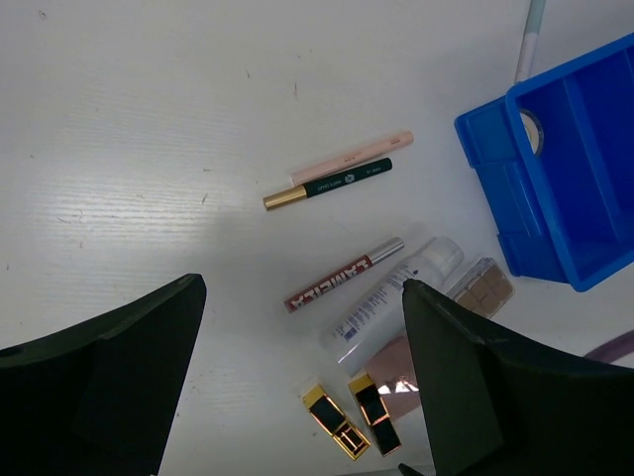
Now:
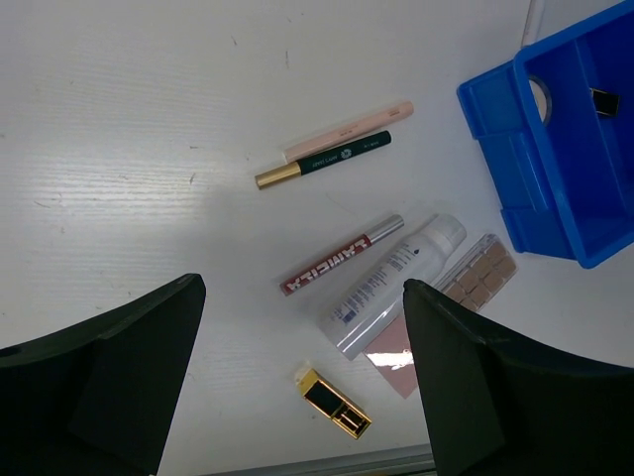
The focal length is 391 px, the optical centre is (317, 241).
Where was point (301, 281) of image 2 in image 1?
[305, 298]
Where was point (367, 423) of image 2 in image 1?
[365, 446]
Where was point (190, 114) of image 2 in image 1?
[205, 139]
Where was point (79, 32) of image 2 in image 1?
[108, 64]
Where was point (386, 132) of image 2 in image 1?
[388, 159]
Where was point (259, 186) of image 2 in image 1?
[266, 208]
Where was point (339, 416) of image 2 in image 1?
[339, 435]
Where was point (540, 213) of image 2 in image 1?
[534, 238]
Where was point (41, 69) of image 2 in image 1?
[71, 97]
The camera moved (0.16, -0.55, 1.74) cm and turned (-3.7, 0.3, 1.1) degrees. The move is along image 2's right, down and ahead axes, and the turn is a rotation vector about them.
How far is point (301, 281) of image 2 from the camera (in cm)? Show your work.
In image 1: (305, 298)
Lens distortion: small
Without the rotation = (305, 298) rotated by (3.7, -0.3, -1.1) degrees = (304, 273)
Parallax in y = 273 - 281 = -8 px, too small to triangulate
Depth: about 35.0 cm
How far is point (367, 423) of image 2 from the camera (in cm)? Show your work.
In image 1: (365, 446)
Lens distortion: small
Without the rotation = (365, 446) rotated by (3.7, -0.3, -1.1) degrees = (365, 414)
Parallax in y = 414 - 423 = -9 px, too small to triangulate
Depth: about 37.0 cm
